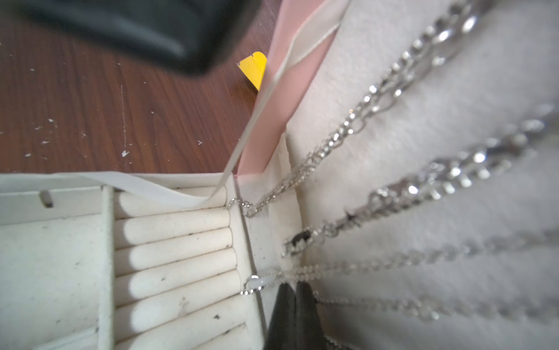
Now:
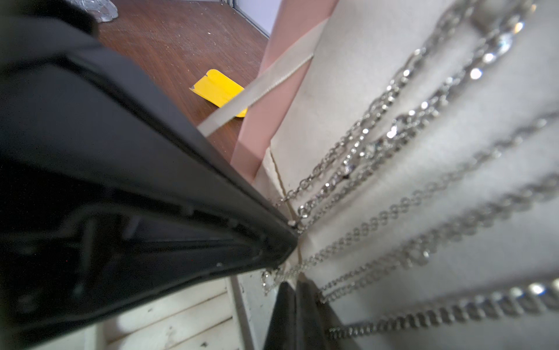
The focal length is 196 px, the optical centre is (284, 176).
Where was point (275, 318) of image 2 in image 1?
on the gripper
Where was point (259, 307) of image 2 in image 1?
hidden
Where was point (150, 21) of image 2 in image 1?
out of view
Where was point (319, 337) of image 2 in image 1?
on the gripper
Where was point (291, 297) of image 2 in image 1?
on the gripper
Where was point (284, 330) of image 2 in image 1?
on the gripper
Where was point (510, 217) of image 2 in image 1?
out of view
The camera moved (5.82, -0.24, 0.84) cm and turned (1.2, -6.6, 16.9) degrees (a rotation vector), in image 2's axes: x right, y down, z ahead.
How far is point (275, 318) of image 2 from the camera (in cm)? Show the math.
Same point in image 1: it moves with the camera, so can't triangulate
Estimated depth ≈ 7.1 cm
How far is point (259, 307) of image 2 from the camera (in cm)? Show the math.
Same point in image 1: hidden, so can't triangulate
Estimated depth ≈ 12.5 cm
